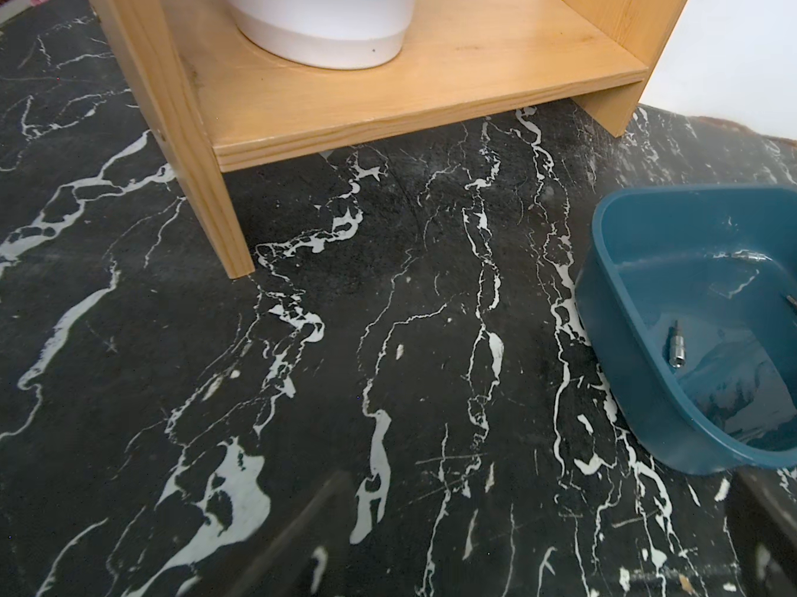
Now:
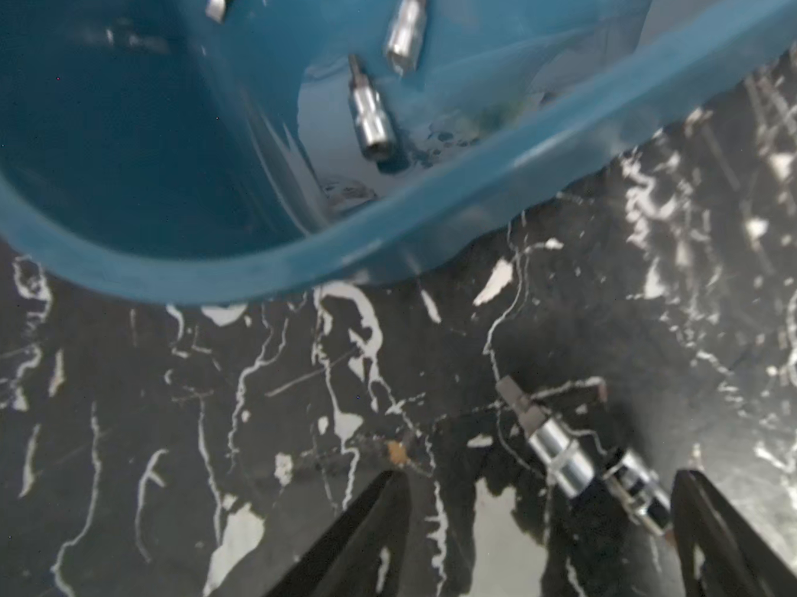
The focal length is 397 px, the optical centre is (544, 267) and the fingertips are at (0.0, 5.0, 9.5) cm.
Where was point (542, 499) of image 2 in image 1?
out of view
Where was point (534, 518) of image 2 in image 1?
out of view
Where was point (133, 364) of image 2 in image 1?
[535, 484]
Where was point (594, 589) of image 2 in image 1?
out of view
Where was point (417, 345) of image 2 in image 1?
[689, 516]
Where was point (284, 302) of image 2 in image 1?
[619, 470]
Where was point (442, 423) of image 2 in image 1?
[708, 570]
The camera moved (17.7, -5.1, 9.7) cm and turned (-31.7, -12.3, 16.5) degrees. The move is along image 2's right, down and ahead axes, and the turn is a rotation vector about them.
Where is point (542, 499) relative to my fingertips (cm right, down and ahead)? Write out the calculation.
In image 1: out of view, so can't triangulate
Estimated depth ≈ 10.9 cm
Right of the camera ≈ 0.0 cm
Down from the camera ≈ 6.0 cm
From the fingertips = (right, down, depth) - fingertips = (0.0, 6.0, 10.9) - (0.0, 5.0, 9.5) = (0.0, 1.0, 1.4) cm
Between the fingers? maybe
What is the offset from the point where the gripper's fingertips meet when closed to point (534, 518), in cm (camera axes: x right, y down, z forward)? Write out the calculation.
In image 1: out of view, so can't triangulate
Estimated depth ≈ 10.9 cm
Right of the camera ≈ -0.2 cm
Down from the camera ≈ 6.5 cm
From the fingertips = (right, down, depth) - fingertips = (-0.2, 6.5, 10.9) - (0.0, 5.0, 9.5) = (-0.2, 1.5, 1.4) cm
Between the fingers? no
